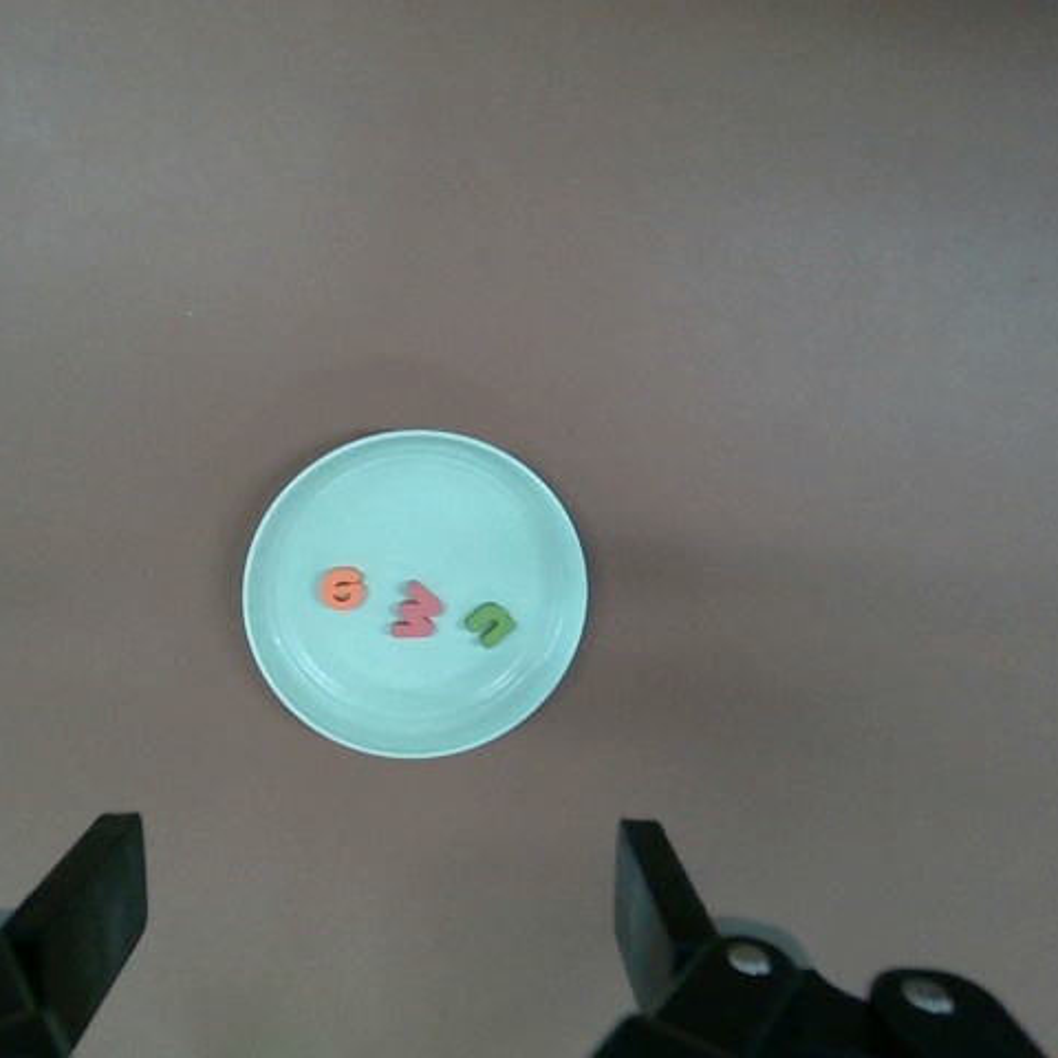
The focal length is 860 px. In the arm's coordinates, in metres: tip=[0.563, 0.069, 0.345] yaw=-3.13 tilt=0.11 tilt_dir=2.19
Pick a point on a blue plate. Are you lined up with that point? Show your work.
Blue plate: pixel (430, 508)
Spot straight below the gripper: (381, 512)
Gap right in the picture ≈ 0.029 m
Gap up in the picture ≈ 0.002 m
Picture right, in the arm's axes = (cos(yaw), sin(yaw)) = (cos(-3.13), sin(-3.13)) = (-1.000, -0.012)
Picture up, in the arm's axes = (-sin(yaw), cos(yaw)) = (0.012, -1.000)
Move = gap right × picture right + gap up × picture up = 0.029 × (-1.000, -0.012) + 0.002 × (0.012, -1.000) = (-0.029, -0.002) m
Target = tip + move = (0.563, 0.069) + (-0.029, -0.002) = (0.534, 0.067) m
Length of the move = √((-0.029)² + (-0.002)²) = 0.029 m
Lined up (within 0.02 m)? 0.029 ≥ 0.02, so no
